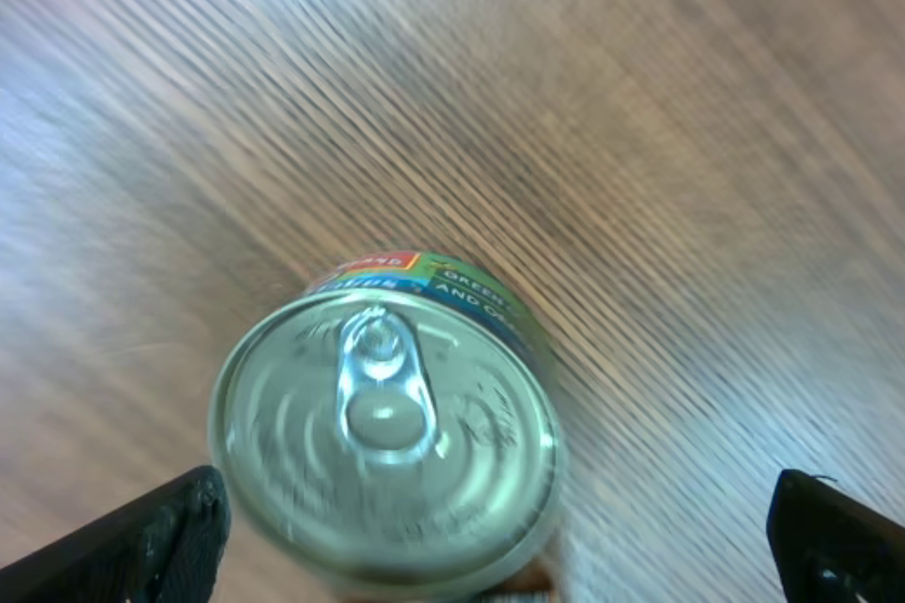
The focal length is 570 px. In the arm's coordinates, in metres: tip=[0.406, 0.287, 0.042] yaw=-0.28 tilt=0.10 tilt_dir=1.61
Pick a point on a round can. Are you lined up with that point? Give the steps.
Round can: pixel (389, 452)
Where the gripper would land: (501, 420)
Error right in the picture: about -0.024 m
Error up in the picture: about -0.010 m
Picture right, in the arm's axes = (cos(yaw), sin(yaw)) = (cos(-0.28), sin(-0.28)) = (0.961, -0.276)
Picture up, in the arm's axes = (-sin(yaw), cos(yaw)) = (0.276, 0.961)
Move = error right * picture right + error up * picture up = -0.024 * (0.961, -0.276) + (-0.010) * (0.276, 0.961) = (-0.026, -0.003) m
Goal = tip + move = (0.406, 0.287) + (-0.026, -0.003) = (0.380, 0.284) m
Length of the move = sqrt((-0.026)^2 + (-0.003)^2) = 0.026 m
Lined up (within 0.02 m)? 0.026 >= 0.02, so no
